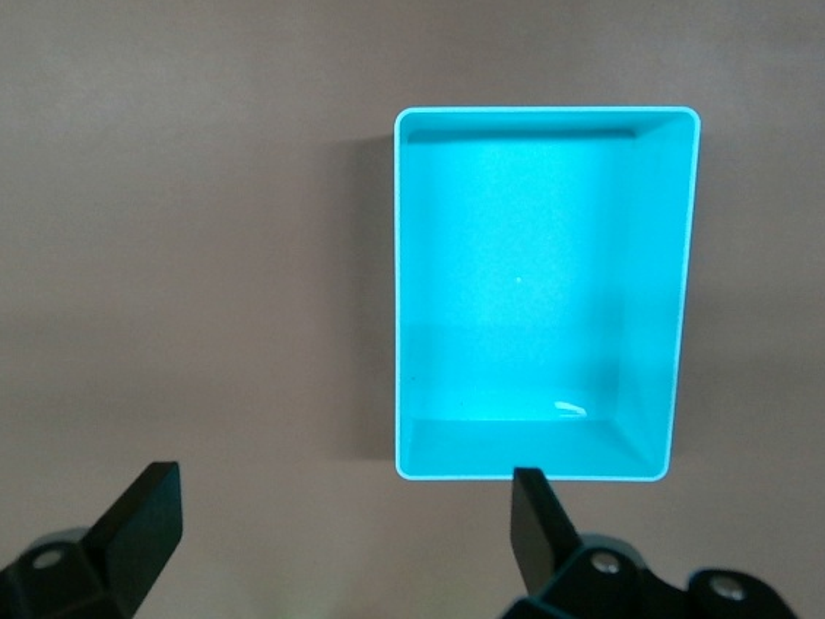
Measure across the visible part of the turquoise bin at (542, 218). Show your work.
True span ≈ 25.6 cm
Edge pixels: (396, 294), (684, 294)
Span in pixels = 684 − 396 = 288 px
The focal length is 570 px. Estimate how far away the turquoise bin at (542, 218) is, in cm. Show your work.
Depth = focal length × true span / span in pixels = 570 × 25.6 / 288 = 50.7 cm
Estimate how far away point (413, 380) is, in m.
0.579
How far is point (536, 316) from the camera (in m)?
0.564
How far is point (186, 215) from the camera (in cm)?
56.1
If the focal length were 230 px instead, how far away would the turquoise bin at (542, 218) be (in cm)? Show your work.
Depth = focal length × true span / span in pixels = 230 × 25.6 / 288 = 20.4 cm
